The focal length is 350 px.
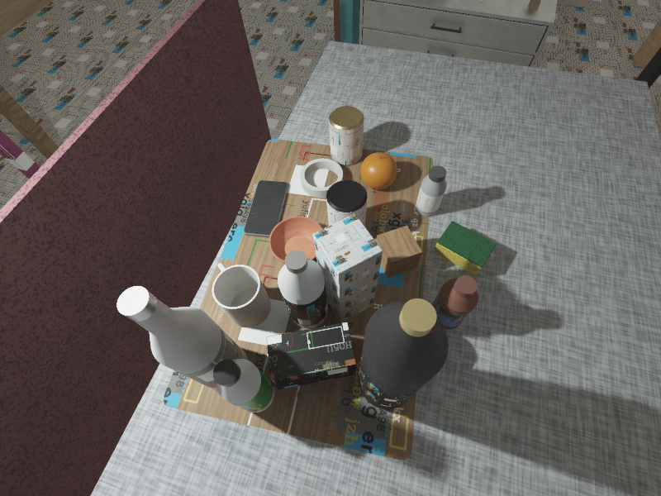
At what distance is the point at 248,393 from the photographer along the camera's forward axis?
1.480 ft

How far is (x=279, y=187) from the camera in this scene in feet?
2.556

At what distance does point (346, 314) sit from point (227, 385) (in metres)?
0.243

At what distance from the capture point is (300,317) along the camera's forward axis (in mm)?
572

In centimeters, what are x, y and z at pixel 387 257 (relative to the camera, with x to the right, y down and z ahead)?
(10.1, 1.7, 61.9)

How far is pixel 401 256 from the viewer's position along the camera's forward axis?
0.619 meters

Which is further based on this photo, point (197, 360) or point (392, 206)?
point (392, 206)

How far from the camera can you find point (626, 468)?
501 millimetres

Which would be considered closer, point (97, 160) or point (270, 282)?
point (270, 282)

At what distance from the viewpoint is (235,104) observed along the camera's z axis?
1.193m

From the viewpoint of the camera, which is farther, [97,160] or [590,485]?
[97,160]

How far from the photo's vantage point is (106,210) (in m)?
0.777

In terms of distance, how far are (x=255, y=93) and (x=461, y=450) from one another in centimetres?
126.7

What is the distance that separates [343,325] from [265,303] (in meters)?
0.149

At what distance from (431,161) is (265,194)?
1.267 feet

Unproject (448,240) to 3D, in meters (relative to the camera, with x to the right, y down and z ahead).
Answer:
(0.219, -0.013, 0.655)

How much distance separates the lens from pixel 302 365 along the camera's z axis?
1.687ft

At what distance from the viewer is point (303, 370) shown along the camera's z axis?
51.1 centimetres

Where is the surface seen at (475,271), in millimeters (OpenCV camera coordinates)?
(268, 43, 649)

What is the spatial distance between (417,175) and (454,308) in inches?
14.15

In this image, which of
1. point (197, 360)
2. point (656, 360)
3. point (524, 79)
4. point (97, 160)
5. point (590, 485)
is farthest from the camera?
point (524, 79)

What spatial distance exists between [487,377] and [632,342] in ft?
0.844

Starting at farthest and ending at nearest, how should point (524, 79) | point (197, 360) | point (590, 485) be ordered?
point (524, 79) → point (590, 485) → point (197, 360)
